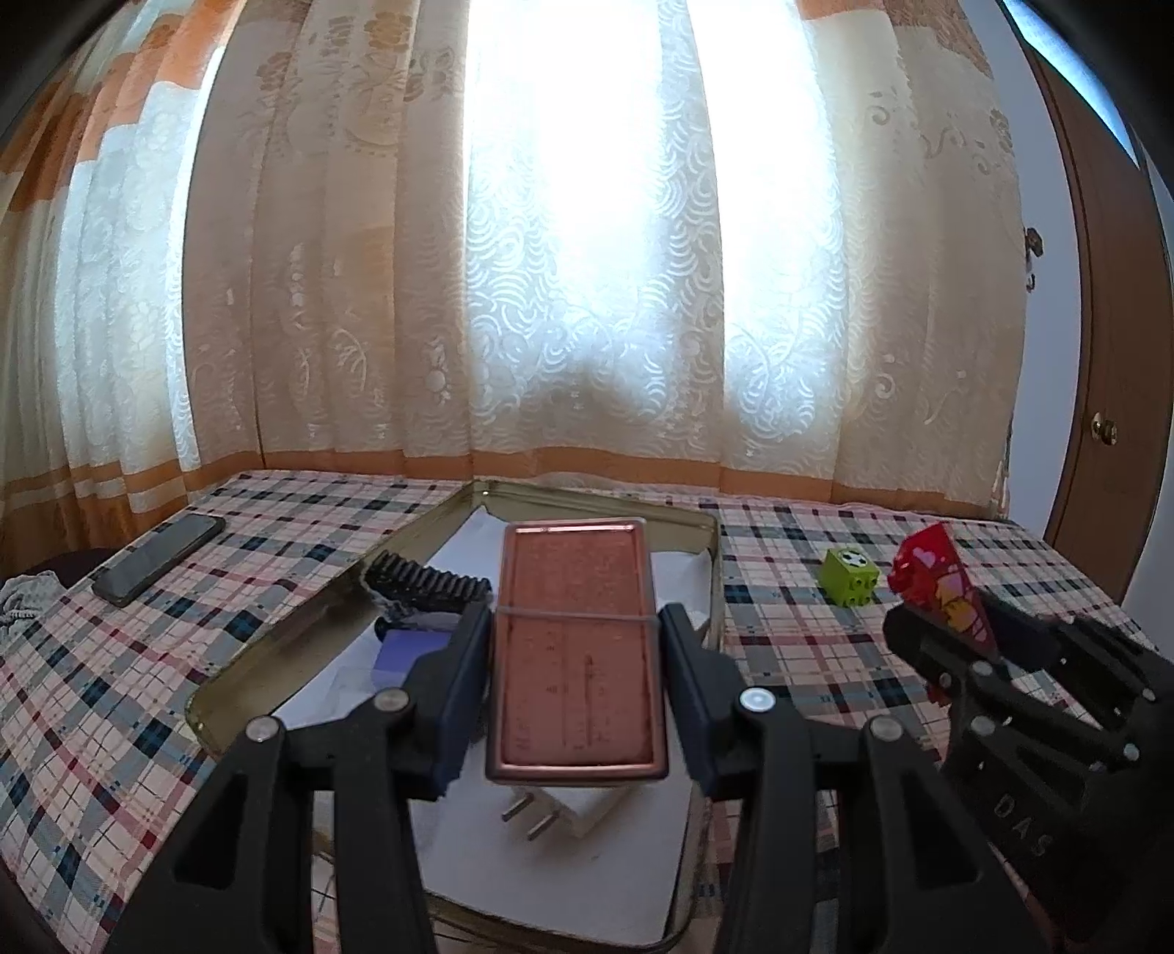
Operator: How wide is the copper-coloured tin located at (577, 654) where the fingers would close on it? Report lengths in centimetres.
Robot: 4.0 centimetres
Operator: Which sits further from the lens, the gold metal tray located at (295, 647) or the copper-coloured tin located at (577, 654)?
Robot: the gold metal tray
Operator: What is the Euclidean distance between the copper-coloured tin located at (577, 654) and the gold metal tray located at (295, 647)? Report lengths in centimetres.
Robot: 16.2 centimetres
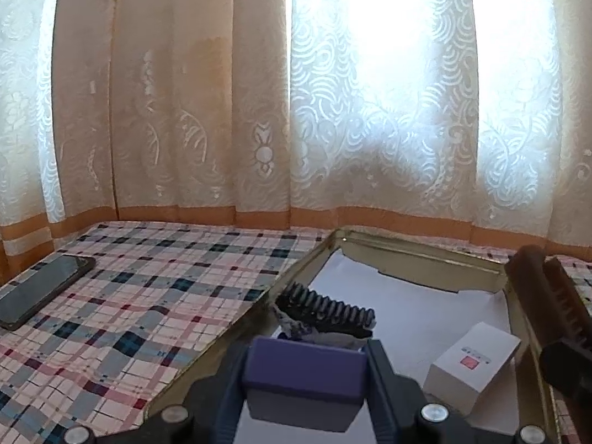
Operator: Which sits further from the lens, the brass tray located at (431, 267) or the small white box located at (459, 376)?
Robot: the brass tray
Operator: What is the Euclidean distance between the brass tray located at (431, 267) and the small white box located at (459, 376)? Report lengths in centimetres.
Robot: 16.6 centimetres
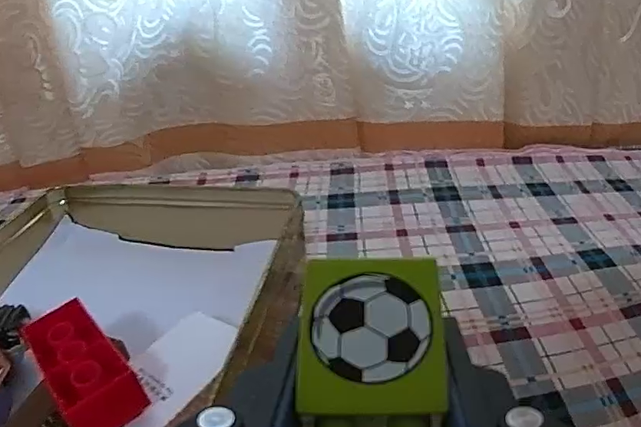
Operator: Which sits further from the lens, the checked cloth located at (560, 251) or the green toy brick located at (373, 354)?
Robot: the checked cloth
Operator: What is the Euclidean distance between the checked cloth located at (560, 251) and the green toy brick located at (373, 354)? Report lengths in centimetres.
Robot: 24.0 centimetres
